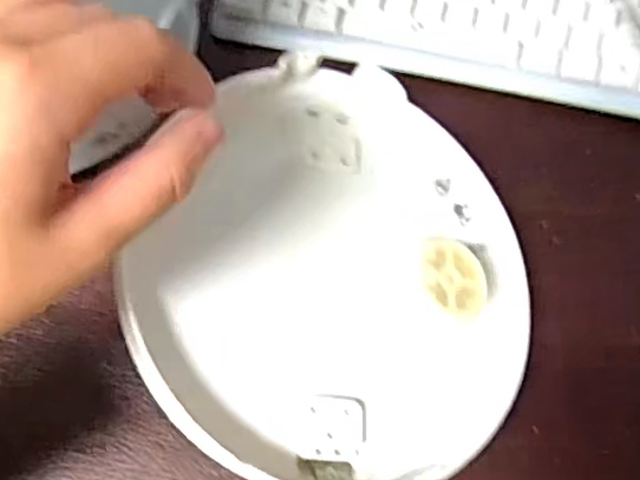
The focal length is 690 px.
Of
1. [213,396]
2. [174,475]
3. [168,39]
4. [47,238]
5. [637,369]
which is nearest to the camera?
[47,238]

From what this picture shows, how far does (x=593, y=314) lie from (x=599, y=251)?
1.41 inches

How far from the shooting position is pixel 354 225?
36.8 cm

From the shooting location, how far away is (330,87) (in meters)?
0.378

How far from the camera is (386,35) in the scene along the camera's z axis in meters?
0.423

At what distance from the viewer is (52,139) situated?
0.166m

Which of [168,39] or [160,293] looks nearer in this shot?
[168,39]

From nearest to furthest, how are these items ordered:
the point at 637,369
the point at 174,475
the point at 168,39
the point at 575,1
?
the point at 168,39, the point at 174,475, the point at 637,369, the point at 575,1

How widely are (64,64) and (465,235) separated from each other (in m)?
0.272

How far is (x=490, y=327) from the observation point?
363mm

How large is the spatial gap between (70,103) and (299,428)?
0.633 feet

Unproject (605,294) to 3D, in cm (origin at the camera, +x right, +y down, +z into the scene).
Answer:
(16.1, 3.1, 39.7)

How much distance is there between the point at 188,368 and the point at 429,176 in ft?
0.575

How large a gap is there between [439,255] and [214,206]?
0.115 m

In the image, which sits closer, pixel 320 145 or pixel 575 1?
pixel 320 145

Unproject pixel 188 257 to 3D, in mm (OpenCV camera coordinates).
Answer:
(-60, 8, 312)

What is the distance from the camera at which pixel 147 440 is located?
1.122 ft

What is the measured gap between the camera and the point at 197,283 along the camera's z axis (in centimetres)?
31.5

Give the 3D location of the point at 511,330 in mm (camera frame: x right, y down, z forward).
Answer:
(99, 47, 360)

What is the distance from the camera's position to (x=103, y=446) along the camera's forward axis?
0.340 m

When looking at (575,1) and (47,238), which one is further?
(575,1)

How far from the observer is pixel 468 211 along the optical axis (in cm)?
39.5

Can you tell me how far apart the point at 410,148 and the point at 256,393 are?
0.538 feet
